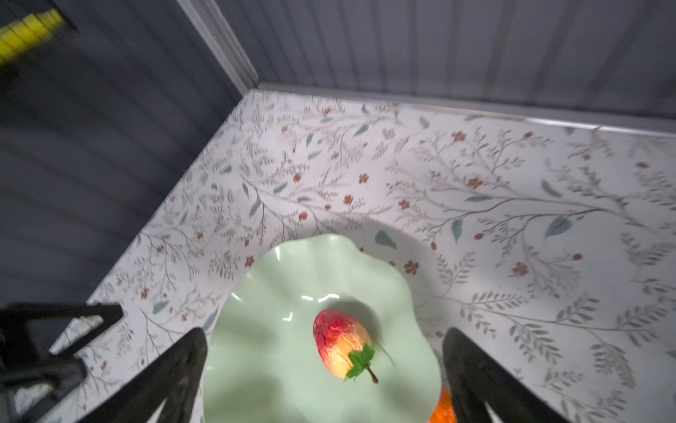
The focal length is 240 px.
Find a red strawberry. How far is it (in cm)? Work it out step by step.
Location: (342, 342)
Edge pixels: (320, 356), (371, 340)
Span in the image = sqrt((371 - 320)^2 + (356 - 340)^2) = 53 px
Real span ≈ 5.2 cm
Distance from the camera = focal length * real span / span in the image = 240 * 5.2 / 53 = 23.5 cm
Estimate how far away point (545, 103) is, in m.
0.334
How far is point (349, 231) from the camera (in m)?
0.331
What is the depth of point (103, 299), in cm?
43.4
